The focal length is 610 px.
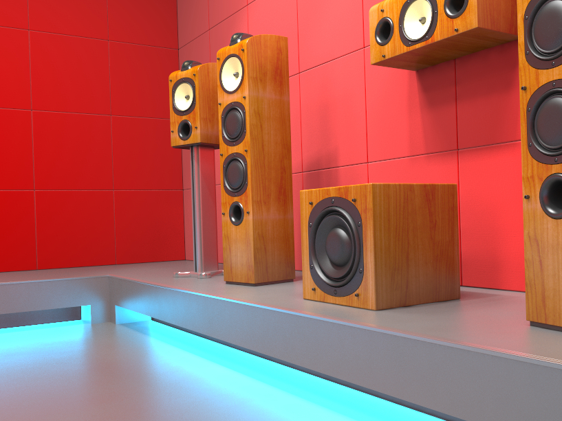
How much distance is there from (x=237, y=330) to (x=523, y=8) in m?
1.27

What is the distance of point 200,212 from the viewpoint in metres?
2.97

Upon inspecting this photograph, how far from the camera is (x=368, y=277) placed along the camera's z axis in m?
1.73

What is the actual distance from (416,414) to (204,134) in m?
1.76

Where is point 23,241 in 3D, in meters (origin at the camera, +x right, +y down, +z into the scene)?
(-1.59, 0.19, 3.76)

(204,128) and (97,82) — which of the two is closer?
(204,128)

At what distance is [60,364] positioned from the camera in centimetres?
227

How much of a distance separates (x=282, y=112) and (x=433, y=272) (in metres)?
1.06

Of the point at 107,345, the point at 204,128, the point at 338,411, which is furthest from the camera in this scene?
the point at 204,128

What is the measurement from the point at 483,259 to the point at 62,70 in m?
2.96

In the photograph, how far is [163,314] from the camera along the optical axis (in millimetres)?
2581

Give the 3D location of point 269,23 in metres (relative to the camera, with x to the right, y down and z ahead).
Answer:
(-0.06, -1.01, 3.31)

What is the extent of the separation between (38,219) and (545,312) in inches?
127

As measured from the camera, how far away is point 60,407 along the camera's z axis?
1719 millimetres

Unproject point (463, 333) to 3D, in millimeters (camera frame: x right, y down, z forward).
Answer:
(405, 273, 1346)

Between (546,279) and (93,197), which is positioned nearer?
(546,279)

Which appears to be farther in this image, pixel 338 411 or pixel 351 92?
pixel 351 92

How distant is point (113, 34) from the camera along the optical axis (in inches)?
162

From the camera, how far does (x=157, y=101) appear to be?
14.0 ft

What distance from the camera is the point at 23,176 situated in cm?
377

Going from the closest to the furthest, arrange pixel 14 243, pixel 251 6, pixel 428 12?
pixel 428 12
pixel 251 6
pixel 14 243

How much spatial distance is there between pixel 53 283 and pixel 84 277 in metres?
0.15

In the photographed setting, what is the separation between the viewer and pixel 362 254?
1747 mm
